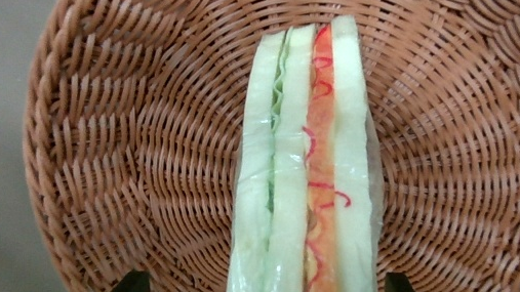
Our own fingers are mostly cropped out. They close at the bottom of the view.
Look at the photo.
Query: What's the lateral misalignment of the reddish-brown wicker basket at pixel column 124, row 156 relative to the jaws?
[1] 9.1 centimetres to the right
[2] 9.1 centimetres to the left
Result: 2
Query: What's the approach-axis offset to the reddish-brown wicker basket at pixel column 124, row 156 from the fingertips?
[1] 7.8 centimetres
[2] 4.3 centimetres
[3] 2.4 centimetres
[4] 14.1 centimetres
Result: 1
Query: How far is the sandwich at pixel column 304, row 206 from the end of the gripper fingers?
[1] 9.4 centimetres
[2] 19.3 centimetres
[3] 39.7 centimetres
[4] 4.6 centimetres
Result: 4
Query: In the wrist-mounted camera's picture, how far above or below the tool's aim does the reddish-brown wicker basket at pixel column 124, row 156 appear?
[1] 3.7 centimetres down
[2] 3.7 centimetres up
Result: 2
